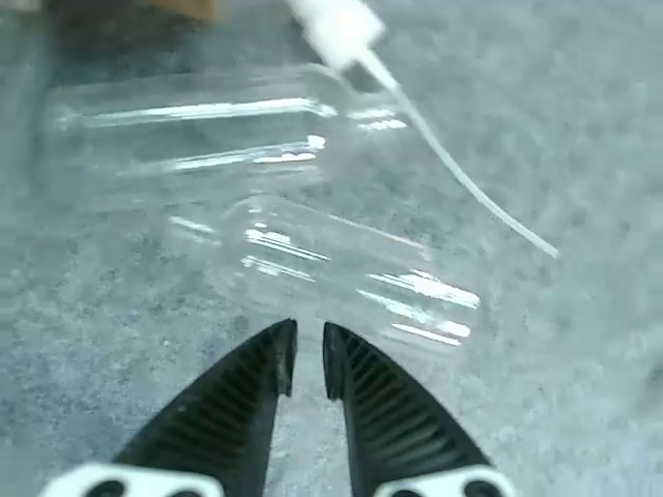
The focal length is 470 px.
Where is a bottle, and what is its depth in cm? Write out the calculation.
Position in the image: (167, 140)
Endpoints: (45, 152), (397, 117)
Size in pixels = sqrt((397 - 45)**2 + (152 - 117)**2) = 354 px
Physical size ~ 13.7 cm
Distance = focal length * physical size / size in pixels = 470 * 13.7 / 354 = 18.2 cm
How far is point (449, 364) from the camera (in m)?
0.209
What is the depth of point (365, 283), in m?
0.199
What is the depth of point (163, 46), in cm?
17.5
